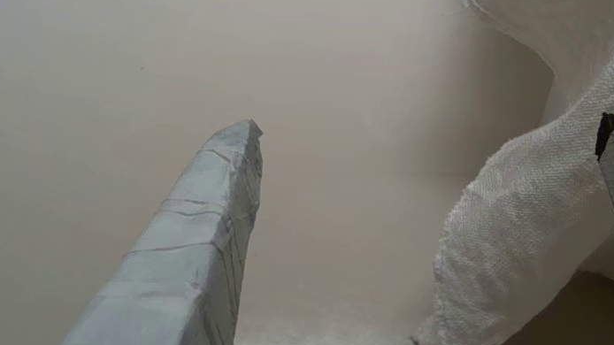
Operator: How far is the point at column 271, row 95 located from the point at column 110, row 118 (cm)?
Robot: ~7.1 cm
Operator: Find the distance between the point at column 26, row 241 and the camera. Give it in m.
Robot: ~0.235 m
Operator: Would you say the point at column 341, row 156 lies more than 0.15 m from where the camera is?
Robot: Yes
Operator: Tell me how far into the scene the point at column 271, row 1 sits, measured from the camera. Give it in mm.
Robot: ~279 mm
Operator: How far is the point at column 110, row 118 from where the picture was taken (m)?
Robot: ~0.259 m
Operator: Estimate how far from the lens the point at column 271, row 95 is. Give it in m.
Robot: ~0.253 m
